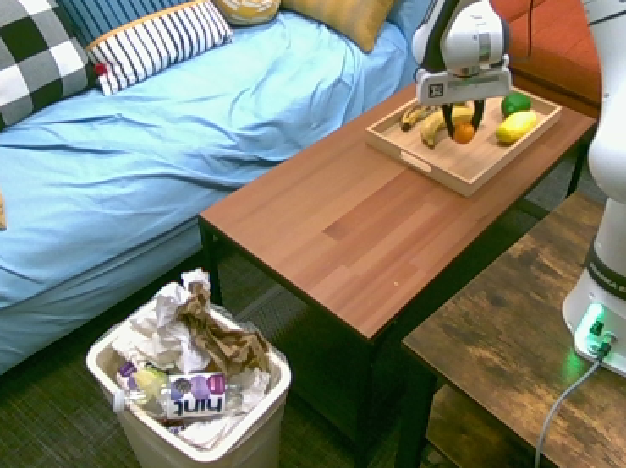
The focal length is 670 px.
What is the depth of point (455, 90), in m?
1.40
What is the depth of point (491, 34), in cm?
121.9
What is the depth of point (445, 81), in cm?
139.1
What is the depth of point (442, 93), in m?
1.40
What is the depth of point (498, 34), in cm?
122.1
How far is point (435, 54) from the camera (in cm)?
120.4
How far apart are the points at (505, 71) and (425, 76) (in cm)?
16.4
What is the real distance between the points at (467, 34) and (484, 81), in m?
0.21
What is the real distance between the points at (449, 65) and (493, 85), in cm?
22.2
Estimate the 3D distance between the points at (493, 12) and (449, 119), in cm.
28.3
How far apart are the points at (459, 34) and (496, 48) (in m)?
0.08
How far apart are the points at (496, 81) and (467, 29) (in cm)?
22.1
